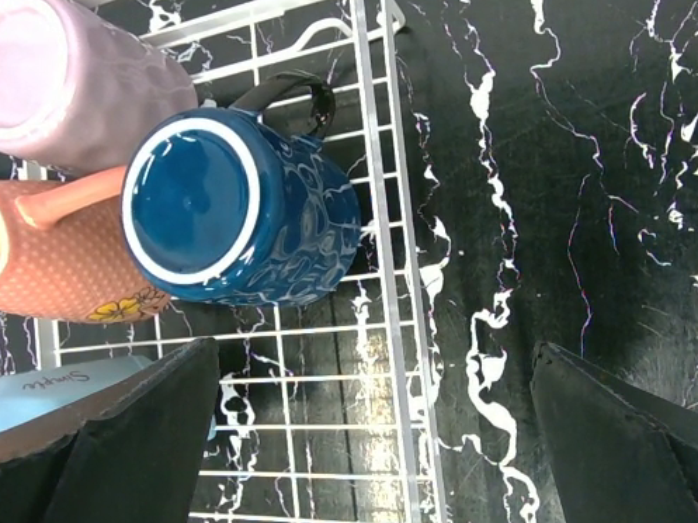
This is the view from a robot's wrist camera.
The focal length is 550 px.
Ranking the objects by how close they appear to the image's bottom edge, closest first, does the dark blue mug rank above the mauve cup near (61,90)?
yes
Which image direction, right or left, takes a centred tool toward the mauve cup?
left
Measuring each object's horizontal distance from the right edge of the image, which is farther, the dark blue mug or the mauve cup?
the mauve cup
From the camera's perspective, should a hand pushing the dark blue mug sideways away from the gripper start on its left or right side?
right
If this picture were rotated 90 degrees counterclockwise, which of the mauve cup or the dark blue mug would be further left?
the mauve cup
